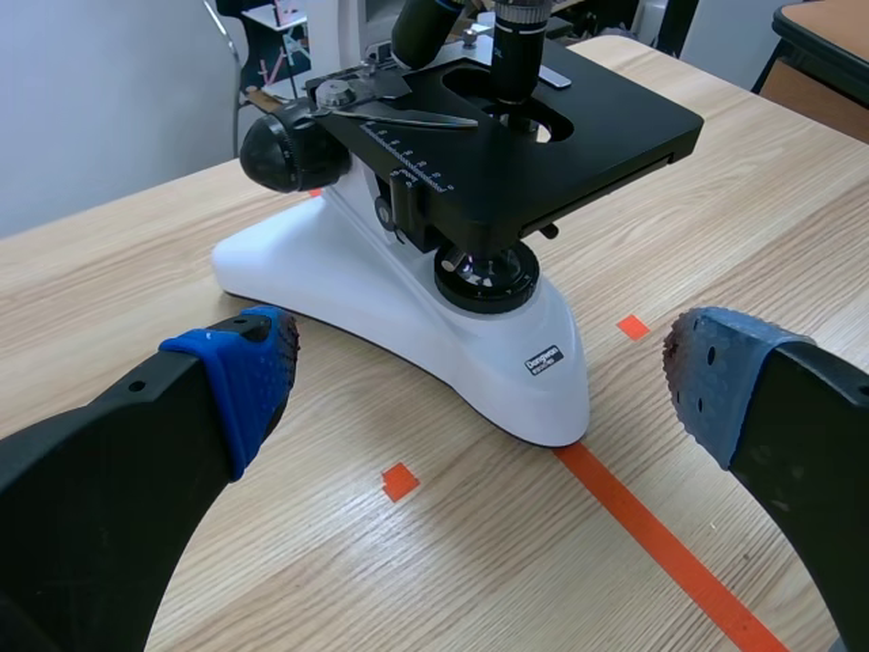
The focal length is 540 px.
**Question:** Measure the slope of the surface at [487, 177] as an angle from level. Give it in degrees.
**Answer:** About 1 deg

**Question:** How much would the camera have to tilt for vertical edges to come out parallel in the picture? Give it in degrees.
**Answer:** About 50 deg

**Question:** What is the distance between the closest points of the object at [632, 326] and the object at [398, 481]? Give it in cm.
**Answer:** About 19.6 cm

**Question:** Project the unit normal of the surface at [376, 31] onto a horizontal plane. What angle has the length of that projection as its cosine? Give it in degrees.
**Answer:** About 7 deg

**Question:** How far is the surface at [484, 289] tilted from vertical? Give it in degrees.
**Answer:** About 62 deg

